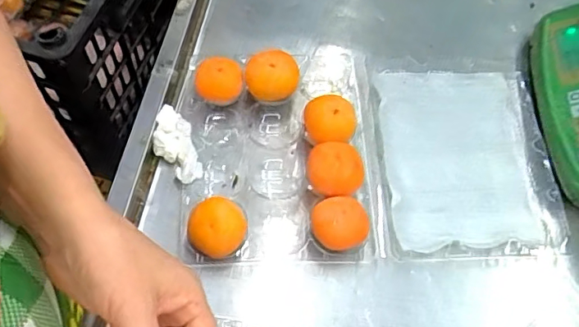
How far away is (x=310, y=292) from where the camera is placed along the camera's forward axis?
44.7 cm

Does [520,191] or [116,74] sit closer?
[520,191]

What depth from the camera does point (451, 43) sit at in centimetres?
56.5

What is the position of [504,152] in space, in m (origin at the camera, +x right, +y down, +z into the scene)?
(0.220, -0.011, 0.516)

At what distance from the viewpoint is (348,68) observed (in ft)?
1.788

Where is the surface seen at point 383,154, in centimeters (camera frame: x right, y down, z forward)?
(9.2, -0.8, 49.6)

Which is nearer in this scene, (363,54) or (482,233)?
(482,233)

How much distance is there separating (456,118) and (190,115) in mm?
275

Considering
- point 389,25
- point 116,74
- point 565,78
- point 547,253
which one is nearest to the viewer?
point 547,253

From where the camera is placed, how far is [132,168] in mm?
464

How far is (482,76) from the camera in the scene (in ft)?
1.815

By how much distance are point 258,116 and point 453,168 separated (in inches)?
7.94

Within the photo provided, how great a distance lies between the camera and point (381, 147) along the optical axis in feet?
1.645

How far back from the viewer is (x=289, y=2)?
0.600m

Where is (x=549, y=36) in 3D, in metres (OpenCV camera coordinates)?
(0.286, -0.139, 0.555)

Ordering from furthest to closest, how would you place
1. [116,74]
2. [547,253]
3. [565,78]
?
[116,74]
[565,78]
[547,253]

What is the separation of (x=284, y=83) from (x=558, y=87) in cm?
28.3

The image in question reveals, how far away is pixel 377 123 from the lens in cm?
51.4

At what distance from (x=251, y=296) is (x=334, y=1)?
14.12 inches

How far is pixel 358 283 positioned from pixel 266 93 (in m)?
0.202

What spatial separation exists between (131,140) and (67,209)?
20.7cm

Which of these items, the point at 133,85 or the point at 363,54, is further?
the point at 133,85

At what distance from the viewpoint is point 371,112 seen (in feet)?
1.757
